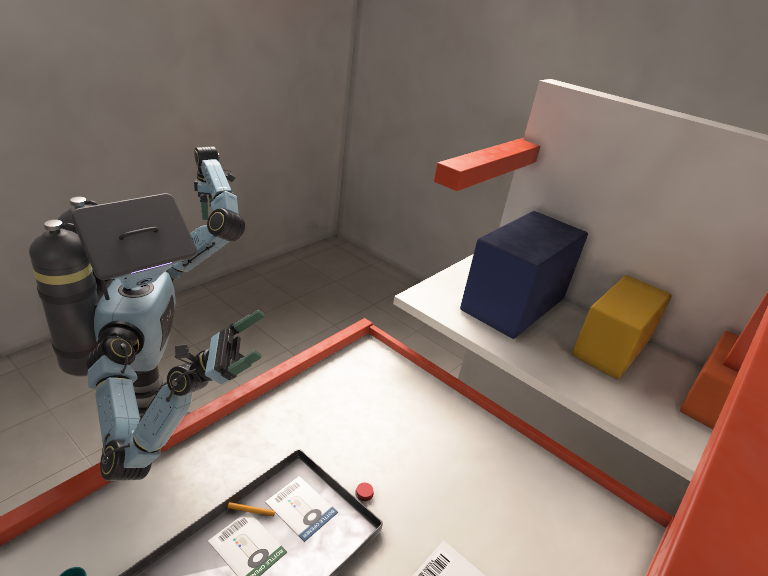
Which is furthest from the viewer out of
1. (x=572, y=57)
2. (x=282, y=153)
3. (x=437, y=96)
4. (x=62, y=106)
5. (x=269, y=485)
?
(x=282, y=153)

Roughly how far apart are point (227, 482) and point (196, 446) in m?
0.174

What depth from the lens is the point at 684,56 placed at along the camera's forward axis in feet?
8.311

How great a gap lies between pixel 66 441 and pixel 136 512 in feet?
4.404

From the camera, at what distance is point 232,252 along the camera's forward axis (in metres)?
3.821

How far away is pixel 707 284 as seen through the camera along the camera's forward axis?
185.3 cm

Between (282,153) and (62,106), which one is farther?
(282,153)

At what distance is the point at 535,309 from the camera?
198.0cm

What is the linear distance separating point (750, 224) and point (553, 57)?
65.02 inches

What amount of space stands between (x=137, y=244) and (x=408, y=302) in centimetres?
100.9

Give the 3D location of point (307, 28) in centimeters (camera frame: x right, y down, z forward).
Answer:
(-50.4, -170.9, 345.6)

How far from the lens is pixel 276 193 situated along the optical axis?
12.767ft

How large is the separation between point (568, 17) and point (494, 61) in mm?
484

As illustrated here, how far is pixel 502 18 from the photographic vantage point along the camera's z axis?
3.048 meters

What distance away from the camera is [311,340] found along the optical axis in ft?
11.013

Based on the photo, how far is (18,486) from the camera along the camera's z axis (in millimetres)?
2265

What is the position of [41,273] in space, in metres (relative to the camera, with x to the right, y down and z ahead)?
(-0.927, -0.039, 1.421)

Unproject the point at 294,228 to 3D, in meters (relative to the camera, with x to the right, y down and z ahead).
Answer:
(-0.717, -0.477, 4.203)

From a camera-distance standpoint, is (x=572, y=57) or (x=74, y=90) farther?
(x=572, y=57)

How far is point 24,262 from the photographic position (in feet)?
9.061

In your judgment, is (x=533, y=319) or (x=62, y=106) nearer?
(x=533, y=319)

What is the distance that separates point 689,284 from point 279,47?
108.62 inches

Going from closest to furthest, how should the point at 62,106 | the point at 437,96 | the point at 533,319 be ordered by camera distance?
the point at 533,319, the point at 62,106, the point at 437,96
